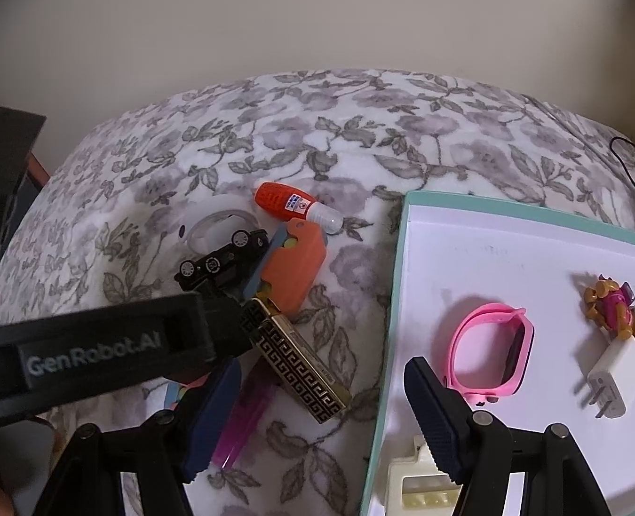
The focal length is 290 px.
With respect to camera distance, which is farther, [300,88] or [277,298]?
[300,88]

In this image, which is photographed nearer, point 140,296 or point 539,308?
point 539,308

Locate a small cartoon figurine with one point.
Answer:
[621, 313]

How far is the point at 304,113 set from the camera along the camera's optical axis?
0.323 m

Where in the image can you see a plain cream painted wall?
(315, 12)

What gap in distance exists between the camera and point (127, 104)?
547 millimetres

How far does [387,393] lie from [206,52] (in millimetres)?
601

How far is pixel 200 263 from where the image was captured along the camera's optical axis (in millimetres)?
188

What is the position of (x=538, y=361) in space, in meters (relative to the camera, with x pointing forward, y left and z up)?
(0.136, -0.141, -0.062)

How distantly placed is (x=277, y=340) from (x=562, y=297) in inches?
7.88

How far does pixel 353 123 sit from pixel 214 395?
296 mm

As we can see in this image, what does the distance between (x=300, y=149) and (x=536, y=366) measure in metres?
0.274

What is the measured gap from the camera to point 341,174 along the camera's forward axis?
0.246 m

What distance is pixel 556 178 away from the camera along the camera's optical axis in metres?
0.209

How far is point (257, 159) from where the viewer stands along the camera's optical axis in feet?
0.929

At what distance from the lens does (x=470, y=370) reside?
144 mm

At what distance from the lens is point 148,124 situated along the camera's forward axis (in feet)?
1.423

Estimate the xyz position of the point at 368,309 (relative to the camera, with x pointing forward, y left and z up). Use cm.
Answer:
(18.1, -3.2, -3.3)

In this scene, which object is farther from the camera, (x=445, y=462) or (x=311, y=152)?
(x=311, y=152)
